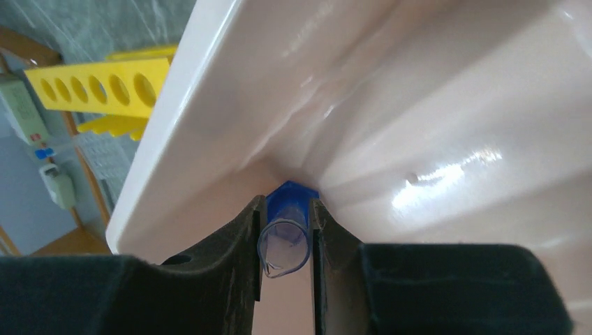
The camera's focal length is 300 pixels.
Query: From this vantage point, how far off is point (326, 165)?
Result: I'd estimate 25.4 cm.
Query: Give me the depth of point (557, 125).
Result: That's 16.0 cm.
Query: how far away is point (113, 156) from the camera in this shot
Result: It's 49.0 cm away.
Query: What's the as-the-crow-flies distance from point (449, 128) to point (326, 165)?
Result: Around 10.0 cm, point to point.
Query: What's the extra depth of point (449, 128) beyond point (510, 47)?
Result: About 3.5 cm further away.
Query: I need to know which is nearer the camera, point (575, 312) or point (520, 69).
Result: That would be point (520, 69).
